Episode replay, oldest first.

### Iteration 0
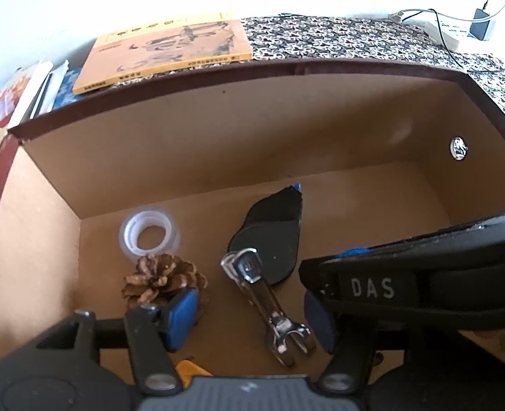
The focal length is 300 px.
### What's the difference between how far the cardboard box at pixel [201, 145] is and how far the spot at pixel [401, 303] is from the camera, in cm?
I'd say 12.1 centimeters.

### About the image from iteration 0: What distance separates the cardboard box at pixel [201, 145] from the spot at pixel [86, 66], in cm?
Roughly 32.9 centimeters in a straight line.


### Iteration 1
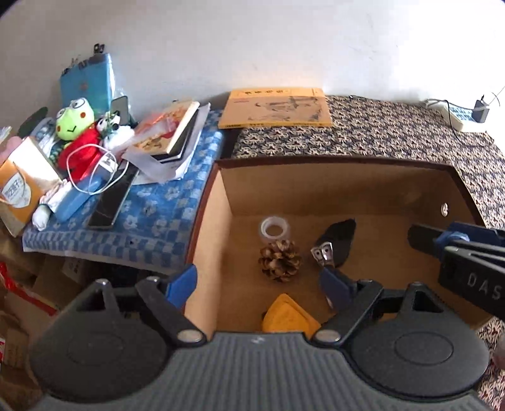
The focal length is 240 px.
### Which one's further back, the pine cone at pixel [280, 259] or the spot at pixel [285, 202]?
Farther: the spot at pixel [285, 202]

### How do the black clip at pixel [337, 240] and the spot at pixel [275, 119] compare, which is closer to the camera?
The nearer one is the black clip at pixel [337, 240].

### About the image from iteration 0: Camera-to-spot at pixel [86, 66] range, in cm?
36.8 centimeters or so.

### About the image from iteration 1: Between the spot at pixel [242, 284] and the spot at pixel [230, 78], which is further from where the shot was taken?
My answer is the spot at pixel [230, 78].

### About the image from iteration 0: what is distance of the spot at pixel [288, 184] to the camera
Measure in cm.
Roughly 23.2 centimeters.

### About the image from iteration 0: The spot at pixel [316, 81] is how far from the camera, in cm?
It's about 16.5 centimeters away.

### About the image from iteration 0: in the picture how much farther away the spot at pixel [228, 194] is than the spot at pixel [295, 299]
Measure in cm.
Approximately 4.1 centimeters.

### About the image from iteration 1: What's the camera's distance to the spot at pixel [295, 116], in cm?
48.1 centimeters, roughly.

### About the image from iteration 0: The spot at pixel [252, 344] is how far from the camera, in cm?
Its depth is about 17.2 centimeters.

